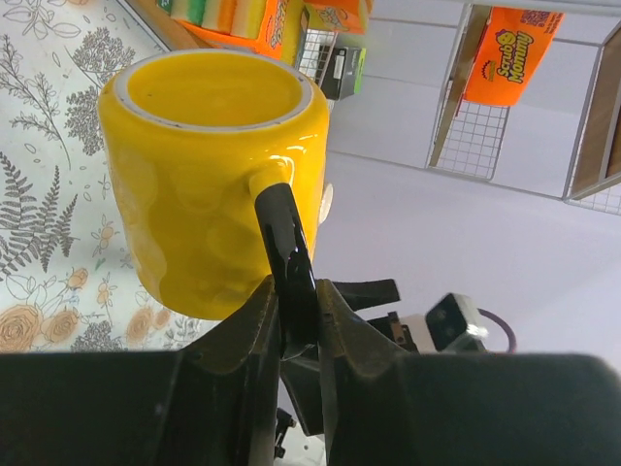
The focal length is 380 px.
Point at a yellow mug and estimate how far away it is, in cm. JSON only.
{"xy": [206, 128], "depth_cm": 11.6}
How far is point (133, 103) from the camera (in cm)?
12.1
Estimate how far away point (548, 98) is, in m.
0.83
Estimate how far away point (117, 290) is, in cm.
35.8
